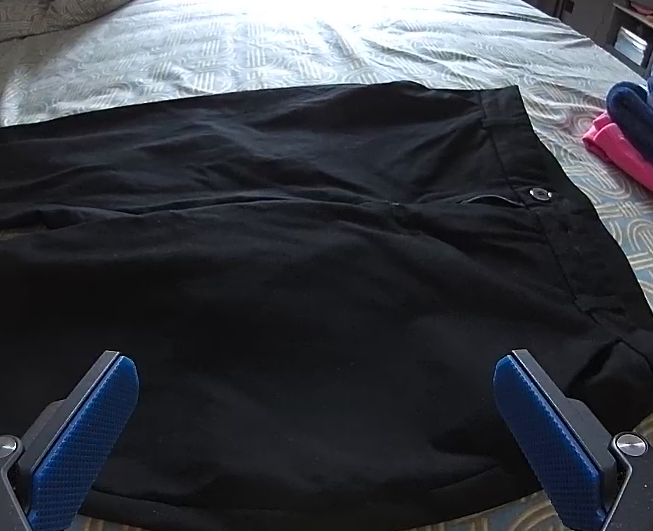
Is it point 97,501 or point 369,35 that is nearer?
point 97,501

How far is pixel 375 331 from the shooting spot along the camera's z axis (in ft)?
0.75

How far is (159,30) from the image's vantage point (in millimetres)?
600

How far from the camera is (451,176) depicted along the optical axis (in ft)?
1.07

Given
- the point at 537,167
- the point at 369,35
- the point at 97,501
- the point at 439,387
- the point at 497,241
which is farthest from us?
the point at 369,35

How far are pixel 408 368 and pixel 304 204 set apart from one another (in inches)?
5.14

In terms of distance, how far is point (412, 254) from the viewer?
0.849 ft

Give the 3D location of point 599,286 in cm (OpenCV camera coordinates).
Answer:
(17.9, 1.7, 24.4)

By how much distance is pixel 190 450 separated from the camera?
182mm

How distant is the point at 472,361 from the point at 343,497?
0.312 feet

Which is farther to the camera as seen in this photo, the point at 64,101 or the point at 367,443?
the point at 64,101

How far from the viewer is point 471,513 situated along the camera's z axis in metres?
0.17

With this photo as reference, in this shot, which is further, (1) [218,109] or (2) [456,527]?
(1) [218,109]

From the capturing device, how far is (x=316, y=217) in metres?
0.28

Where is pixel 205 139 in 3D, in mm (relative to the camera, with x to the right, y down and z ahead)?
(-106, -109, 355)

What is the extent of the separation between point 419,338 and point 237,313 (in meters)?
0.10

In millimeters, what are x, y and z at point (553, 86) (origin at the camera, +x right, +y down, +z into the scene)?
(304, -230, 480)

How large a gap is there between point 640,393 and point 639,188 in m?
0.26

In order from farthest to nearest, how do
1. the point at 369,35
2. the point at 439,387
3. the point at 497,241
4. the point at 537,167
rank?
the point at 369,35
the point at 537,167
the point at 497,241
the point at 439,387

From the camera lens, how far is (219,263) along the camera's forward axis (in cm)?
24.6

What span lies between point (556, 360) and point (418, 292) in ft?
0.29

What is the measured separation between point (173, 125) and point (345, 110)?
0.537 ft

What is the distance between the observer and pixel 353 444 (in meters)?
0.19
